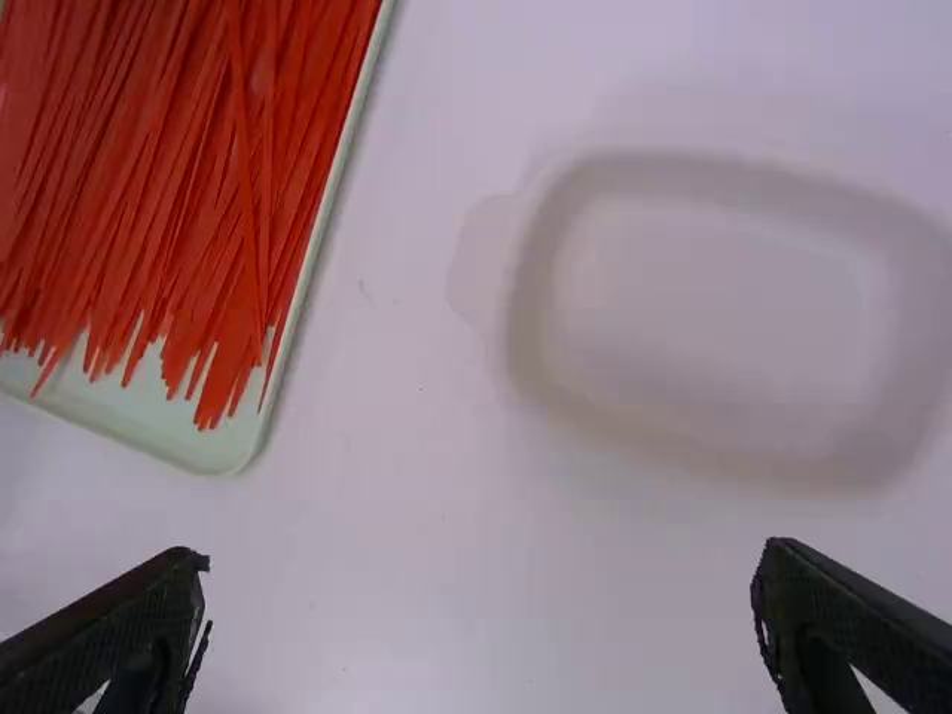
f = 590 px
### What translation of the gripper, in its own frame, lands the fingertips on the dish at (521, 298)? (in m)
It's 0.020 m to the right, 0.028 m down and 0.214 m forward in the gripper's frame.

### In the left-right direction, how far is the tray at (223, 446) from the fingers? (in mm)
149 mm to the left or so.

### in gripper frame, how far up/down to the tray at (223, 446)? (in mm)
In the gripper frame, the vertical correction needed to align with the tray at (223, 446) is 118 mm down.

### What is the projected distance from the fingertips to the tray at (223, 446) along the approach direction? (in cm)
Close to 21.1 cm.

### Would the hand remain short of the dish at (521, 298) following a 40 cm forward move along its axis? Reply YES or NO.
NO

